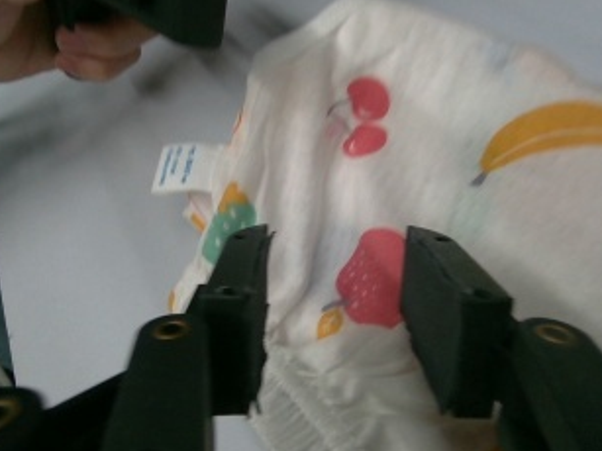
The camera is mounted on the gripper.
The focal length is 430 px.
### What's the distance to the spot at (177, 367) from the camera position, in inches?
2.3 inches

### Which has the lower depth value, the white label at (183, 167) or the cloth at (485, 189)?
the cloth

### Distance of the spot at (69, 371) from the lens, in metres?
0.185 metres

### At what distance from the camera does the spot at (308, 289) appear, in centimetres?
13.7 centimetres

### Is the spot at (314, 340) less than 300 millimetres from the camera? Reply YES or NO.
YES

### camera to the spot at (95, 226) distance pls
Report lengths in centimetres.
21.8 centimetres

